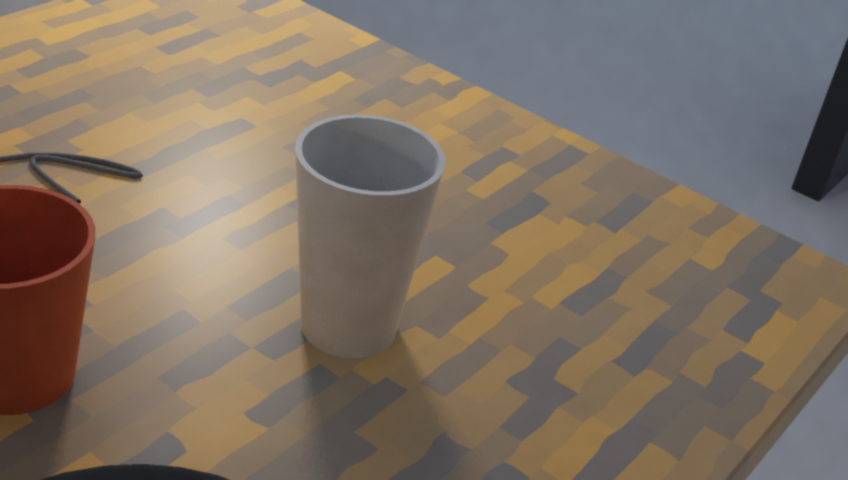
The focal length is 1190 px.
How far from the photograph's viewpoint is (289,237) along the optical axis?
0.690m

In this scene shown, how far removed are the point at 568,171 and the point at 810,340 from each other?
0.198 meters

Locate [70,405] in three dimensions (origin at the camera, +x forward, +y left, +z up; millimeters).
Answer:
(558, 166, -78)

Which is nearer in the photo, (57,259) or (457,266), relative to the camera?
(57,259)

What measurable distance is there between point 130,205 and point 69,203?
0.486 feet

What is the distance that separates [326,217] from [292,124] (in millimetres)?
250

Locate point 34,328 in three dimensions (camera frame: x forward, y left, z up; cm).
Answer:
(51.5, 16.9, -3.8)

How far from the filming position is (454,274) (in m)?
0.682

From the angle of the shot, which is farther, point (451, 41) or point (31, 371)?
point (451, 41)

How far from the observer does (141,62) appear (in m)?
0.835

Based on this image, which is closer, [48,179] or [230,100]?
[48,179]

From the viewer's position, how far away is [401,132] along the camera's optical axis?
1.958 ft

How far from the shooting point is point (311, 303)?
599 mm

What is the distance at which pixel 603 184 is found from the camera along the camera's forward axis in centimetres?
78.5

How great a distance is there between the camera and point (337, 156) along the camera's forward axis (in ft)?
1.975

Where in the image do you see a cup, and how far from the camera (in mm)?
(361,227), 553 mm

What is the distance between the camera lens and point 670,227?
2.472 ft

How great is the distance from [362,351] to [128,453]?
13.1 centimetres
